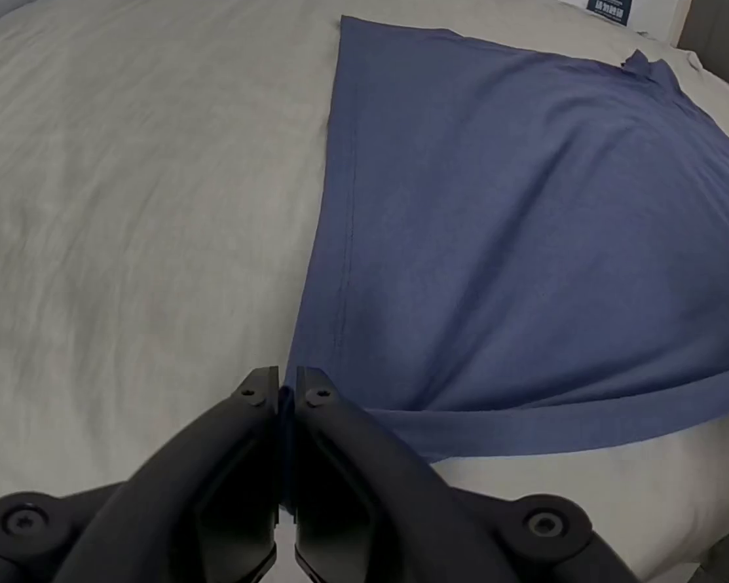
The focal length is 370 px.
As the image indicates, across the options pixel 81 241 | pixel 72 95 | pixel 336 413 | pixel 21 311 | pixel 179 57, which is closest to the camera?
pixel 336 413

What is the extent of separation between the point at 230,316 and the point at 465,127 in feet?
0.727

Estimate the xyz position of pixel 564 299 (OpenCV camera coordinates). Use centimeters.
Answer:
(11.7, 1.0, 20.1)

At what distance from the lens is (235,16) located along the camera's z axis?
37.1 cm

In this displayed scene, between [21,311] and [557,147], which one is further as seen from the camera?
[557,147]

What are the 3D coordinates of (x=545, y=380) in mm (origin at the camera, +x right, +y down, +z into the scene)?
(92, 48, 176)

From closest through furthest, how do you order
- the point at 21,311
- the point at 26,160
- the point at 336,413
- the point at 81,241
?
the point at 336,413 → the point at 21,311 → the point at 81,241 → the point at 26,160

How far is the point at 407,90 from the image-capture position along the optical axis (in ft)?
0.934

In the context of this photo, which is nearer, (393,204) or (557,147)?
(393,204)

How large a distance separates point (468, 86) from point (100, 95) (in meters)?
0.348

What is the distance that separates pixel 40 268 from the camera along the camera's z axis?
6.05 inches

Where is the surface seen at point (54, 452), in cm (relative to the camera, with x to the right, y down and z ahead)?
(-12.7, 8.1, 11.6)

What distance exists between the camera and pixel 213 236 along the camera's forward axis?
0.186 meters

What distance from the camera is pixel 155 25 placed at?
13.62 inches

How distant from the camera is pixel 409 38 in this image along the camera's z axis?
34.8 centimetres

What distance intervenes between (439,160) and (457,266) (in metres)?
0.084

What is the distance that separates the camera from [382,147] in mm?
241

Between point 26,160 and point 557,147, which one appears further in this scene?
point 557,147

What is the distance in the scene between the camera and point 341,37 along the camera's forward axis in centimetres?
33.5

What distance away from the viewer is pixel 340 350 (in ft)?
0.550

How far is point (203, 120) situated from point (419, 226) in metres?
0.179

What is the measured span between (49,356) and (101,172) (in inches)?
5.29

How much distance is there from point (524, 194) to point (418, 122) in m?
0.096
